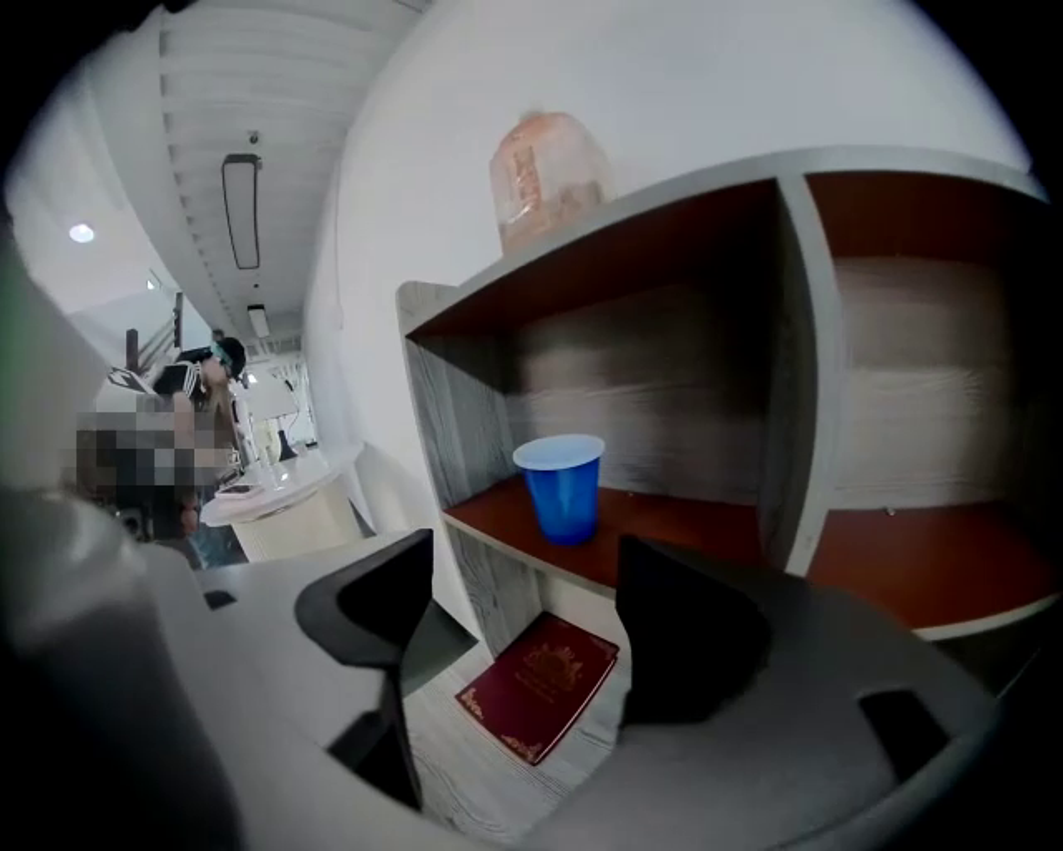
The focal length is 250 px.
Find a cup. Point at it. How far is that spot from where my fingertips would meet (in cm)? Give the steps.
Where the fingertips would meet: pixel (514, 536), depth ≈ 10.7 cm
Cup: pixel (563, 487), depth ≈ 17.5 cm
Ahead = object depth − fingertip depth = 17.5 − 10.7 = 6.8 cm
Right of the fingertips ≈ 3.2 cm
Down from the fingertips ≈ -0.3 cm
Straight-line distance = √(ahead² + right² + down²) = √(6.8² + 3.2² + (-0.3)²) = 7.5 cm
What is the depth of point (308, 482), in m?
0.500
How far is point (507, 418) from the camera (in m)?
0.361
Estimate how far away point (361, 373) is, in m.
0.848
